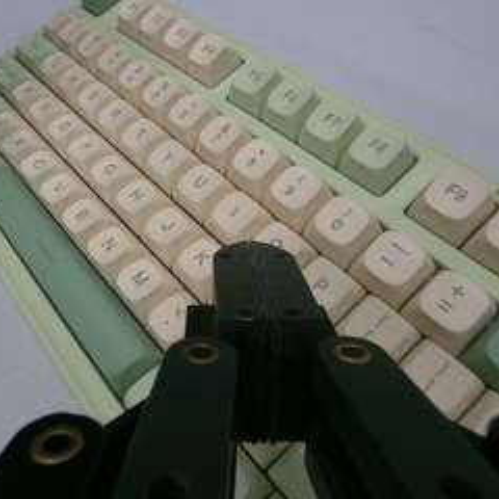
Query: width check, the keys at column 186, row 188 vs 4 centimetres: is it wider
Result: no
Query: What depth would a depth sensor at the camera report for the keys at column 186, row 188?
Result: 16.1 centimetres
